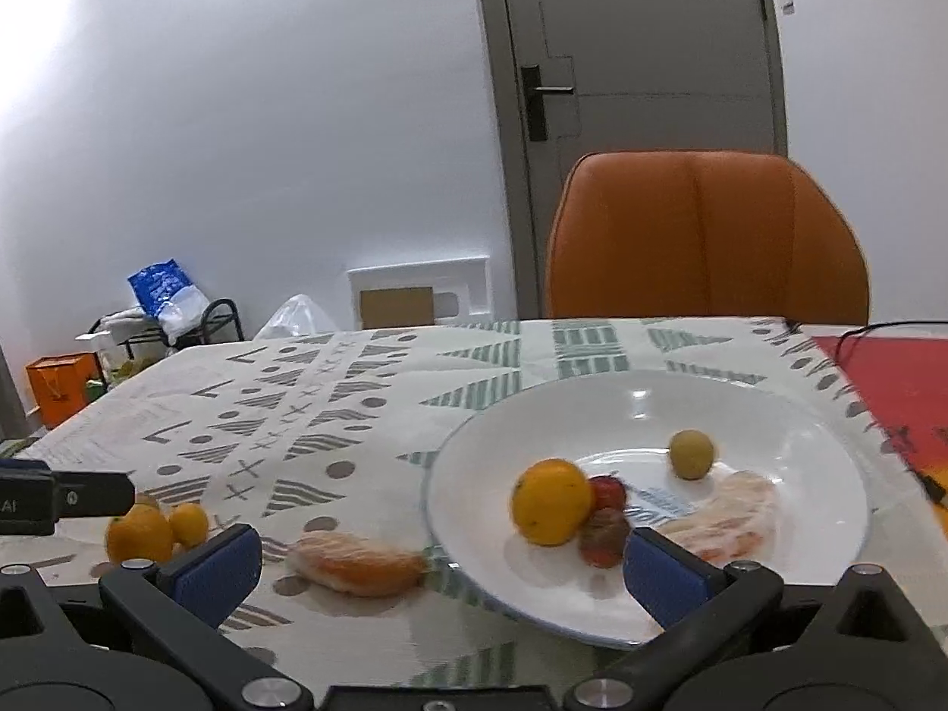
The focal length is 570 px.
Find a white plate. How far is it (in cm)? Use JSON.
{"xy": [610, 422], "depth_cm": 31.4}
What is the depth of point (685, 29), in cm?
128.0
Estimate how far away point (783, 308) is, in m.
0.691
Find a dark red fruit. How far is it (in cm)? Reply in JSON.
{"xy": [610, 494], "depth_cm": 25.0}
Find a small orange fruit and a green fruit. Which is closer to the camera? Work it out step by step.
Small orange fruit: at (551, 497), depth ~ 23.6 cm
Green fruit: at (690, 449), depth ~ 27.1 cm
Comparison: 23.6 < 27.1
Closer: small orange fruit
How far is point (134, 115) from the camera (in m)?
1.714
